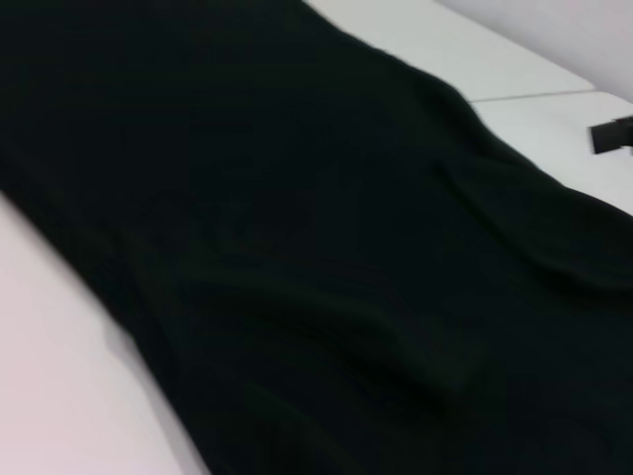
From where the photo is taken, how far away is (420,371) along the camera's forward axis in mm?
303

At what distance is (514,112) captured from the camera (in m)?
0.71

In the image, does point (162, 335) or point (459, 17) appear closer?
point (162, 335)

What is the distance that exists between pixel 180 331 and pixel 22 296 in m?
0.07

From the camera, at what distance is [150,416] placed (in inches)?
9.63

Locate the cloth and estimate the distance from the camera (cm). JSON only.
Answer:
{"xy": [298, 248], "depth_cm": 36.7}

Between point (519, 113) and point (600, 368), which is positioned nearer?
point (600, 368)

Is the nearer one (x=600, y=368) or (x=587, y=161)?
(x=600, y=368)

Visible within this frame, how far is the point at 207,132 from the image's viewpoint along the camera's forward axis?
451 mm

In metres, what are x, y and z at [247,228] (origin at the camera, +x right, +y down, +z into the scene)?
(-0.038, -0.007, 0.369)

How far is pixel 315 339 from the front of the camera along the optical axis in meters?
0.30

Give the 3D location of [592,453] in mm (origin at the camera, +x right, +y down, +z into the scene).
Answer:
(139, 105, 298)

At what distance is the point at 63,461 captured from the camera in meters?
0.22

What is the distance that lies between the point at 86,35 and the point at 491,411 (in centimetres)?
45.3

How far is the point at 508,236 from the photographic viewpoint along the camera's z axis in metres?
0.45

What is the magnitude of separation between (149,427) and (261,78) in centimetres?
39.4

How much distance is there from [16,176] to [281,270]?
16.0 cm

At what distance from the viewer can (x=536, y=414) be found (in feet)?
1.01
